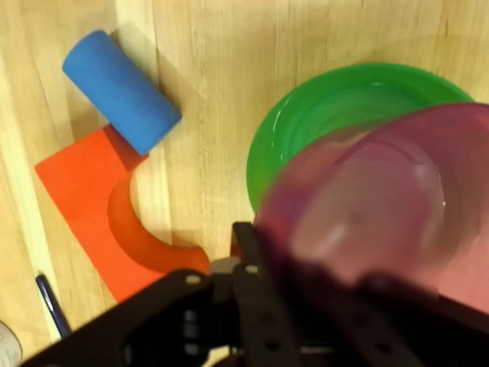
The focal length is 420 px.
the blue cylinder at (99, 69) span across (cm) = 3.7
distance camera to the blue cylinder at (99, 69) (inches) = 10.6
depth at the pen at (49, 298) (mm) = 439
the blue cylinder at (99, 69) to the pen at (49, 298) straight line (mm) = 266
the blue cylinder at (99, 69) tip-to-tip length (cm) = 7.9
